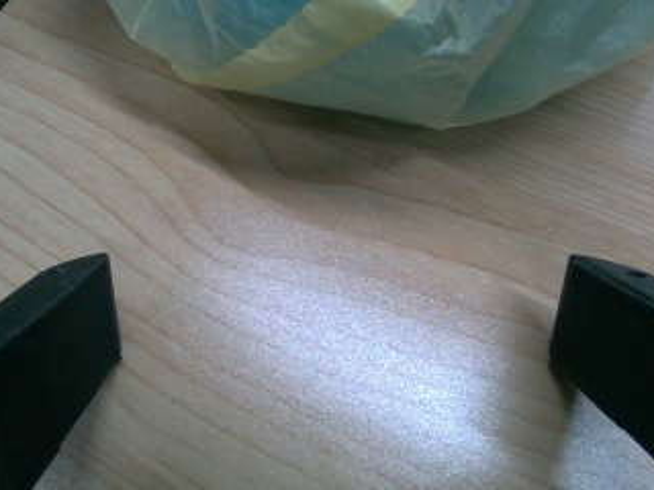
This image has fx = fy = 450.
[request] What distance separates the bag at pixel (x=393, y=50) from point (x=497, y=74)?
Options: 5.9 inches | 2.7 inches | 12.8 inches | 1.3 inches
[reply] 1.3 inches
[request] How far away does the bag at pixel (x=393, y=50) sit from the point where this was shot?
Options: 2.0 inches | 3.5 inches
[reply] 3.5 inches
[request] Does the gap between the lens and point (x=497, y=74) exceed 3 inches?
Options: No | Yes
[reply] Yes
